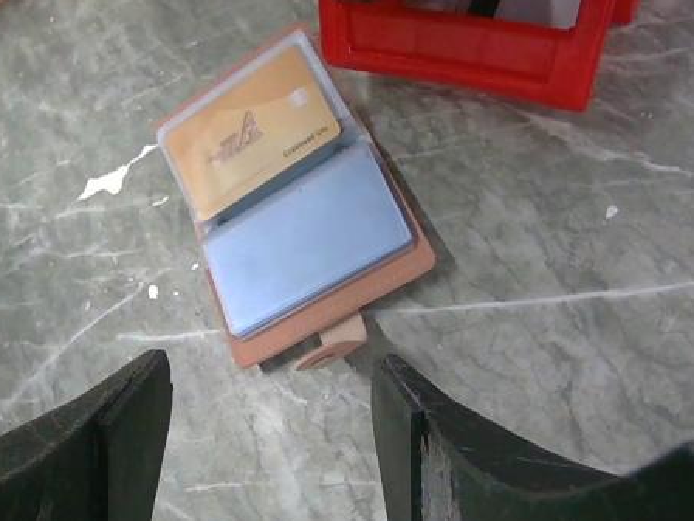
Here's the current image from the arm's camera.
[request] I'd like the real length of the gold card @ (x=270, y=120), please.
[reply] About 8.5 centimetres
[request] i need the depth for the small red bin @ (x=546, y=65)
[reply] About 23.0 centimetres
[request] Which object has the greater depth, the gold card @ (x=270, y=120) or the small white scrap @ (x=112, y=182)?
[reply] The small white scrap
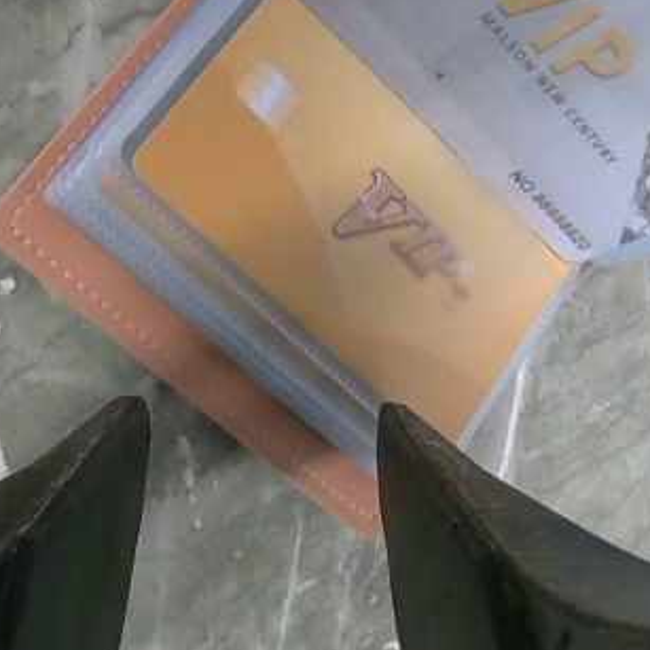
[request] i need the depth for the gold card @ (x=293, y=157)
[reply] About 14.5 centimetres
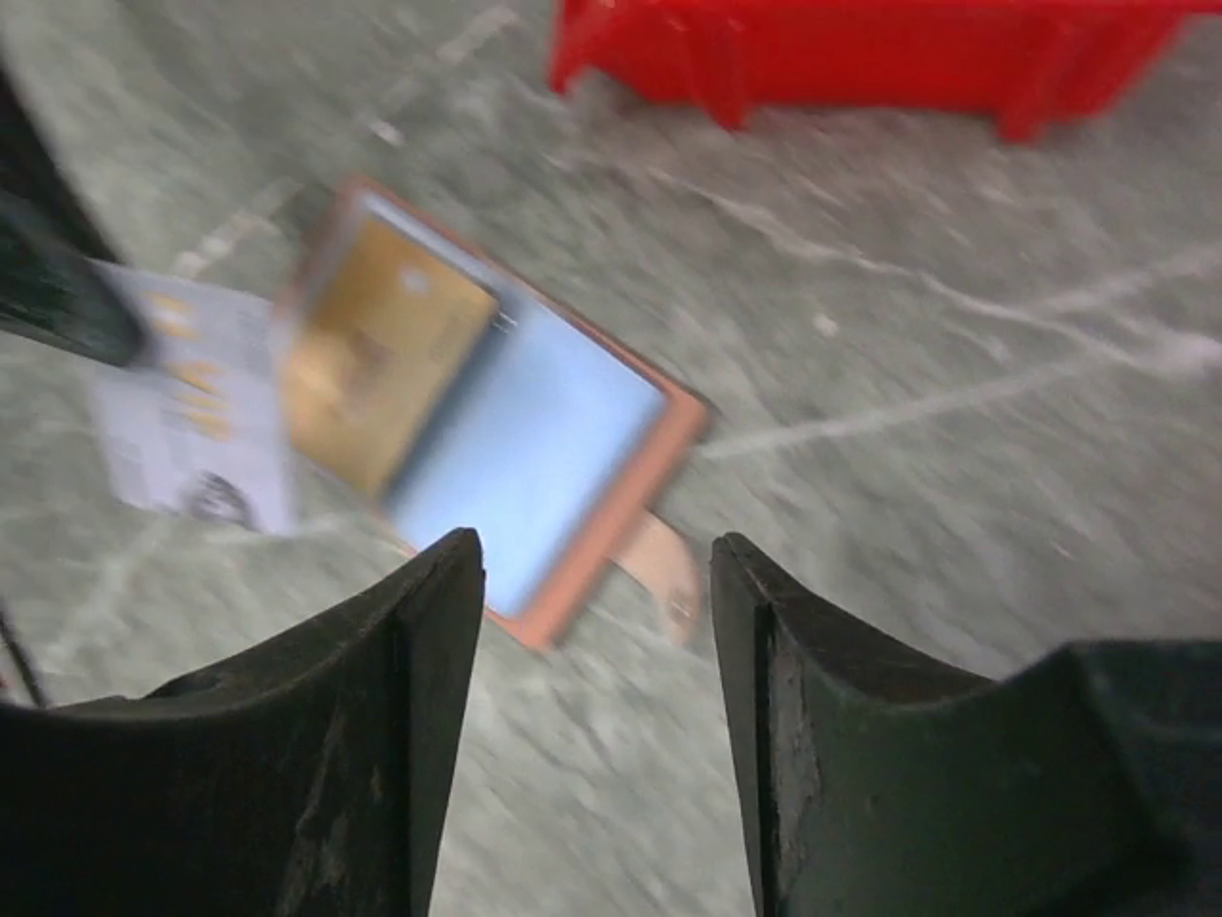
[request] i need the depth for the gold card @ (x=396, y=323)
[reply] About 26.3 centimetres
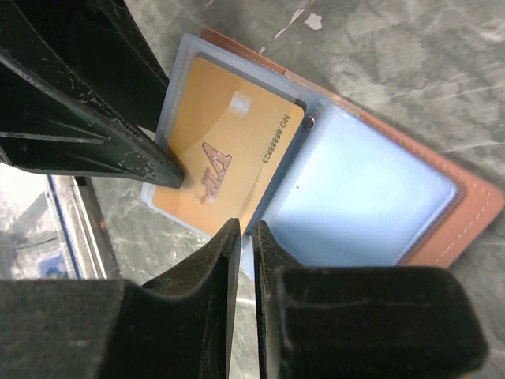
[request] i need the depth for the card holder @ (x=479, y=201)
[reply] About 10.5 centimetres
